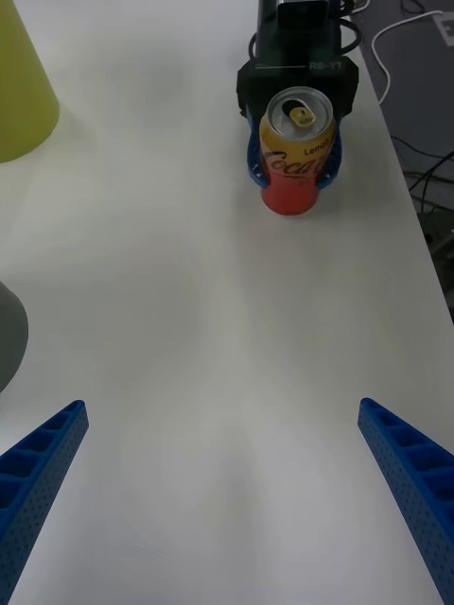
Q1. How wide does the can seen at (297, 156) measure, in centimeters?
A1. 5.8 cm.

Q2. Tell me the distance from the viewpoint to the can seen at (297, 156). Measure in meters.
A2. 0.296 m.

